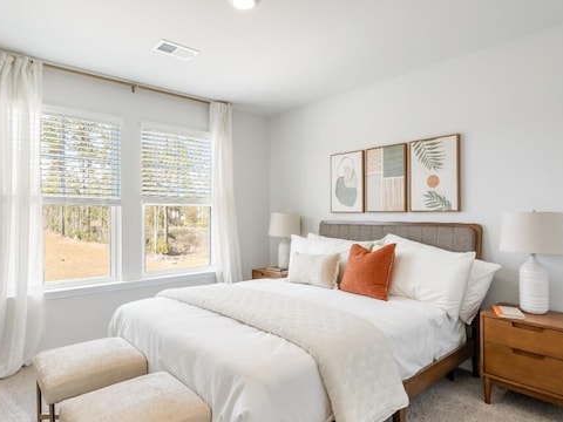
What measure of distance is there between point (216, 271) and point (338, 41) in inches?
108

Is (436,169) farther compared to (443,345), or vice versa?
(436,169)

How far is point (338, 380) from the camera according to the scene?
1.67 metres

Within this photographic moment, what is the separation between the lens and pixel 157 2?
2.30 m

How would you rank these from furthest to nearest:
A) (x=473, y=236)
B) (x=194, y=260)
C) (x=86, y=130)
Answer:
(x=194, y=260) → (x=86, y=130) → (x=473, y=236)

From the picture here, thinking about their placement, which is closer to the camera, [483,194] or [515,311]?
[515,311]

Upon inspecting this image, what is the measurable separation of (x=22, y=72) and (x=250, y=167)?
93.0 inches

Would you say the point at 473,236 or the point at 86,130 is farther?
the point at 86,130

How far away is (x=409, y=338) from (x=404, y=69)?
7.62 ft

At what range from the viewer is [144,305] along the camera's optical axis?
2.59 metres

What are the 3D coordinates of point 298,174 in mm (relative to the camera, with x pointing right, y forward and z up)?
(217, 4430, 449)

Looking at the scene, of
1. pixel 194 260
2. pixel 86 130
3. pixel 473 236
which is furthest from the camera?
pixel 194 260

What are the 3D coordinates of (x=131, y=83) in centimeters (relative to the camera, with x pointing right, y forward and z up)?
(-146, 371, 125)

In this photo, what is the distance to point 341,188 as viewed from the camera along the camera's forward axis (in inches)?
152

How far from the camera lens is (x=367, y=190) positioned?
3624 mm

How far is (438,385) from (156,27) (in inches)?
128

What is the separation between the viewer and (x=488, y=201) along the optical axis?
274cm

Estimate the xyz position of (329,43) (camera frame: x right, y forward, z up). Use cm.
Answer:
(37, 276, 127)

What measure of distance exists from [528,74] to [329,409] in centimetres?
261

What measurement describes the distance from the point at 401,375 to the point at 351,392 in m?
0.49

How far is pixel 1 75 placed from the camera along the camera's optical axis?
10.1ft

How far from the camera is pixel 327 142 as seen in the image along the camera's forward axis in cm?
405

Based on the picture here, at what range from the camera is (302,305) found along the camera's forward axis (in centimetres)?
231
